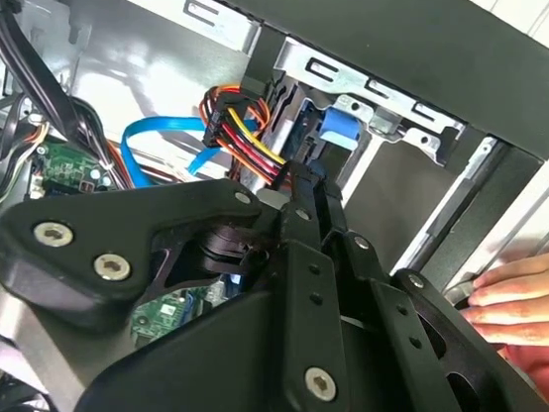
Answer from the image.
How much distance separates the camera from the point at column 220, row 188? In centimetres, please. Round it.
About 11 cm.
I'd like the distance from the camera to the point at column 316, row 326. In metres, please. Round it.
The depth is 0.07 m.
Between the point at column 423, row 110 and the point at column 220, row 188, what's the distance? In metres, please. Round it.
About 0.10 m, straight-line.
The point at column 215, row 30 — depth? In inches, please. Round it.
That's 6 in.
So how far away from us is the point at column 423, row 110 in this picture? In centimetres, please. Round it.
16 cm, roughly.
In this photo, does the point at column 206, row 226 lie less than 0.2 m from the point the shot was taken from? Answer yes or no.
Yes.
